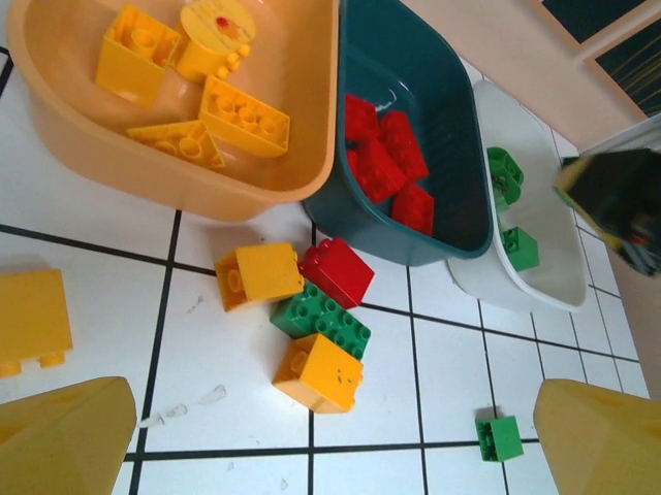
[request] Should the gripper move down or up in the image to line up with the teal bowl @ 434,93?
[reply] Up
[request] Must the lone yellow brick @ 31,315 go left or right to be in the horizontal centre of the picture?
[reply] Right
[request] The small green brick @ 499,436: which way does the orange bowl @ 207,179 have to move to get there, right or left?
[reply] Right
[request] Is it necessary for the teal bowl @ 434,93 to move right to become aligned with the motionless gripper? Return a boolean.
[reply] False
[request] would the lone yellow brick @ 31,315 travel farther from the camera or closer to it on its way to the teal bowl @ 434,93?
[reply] Farther
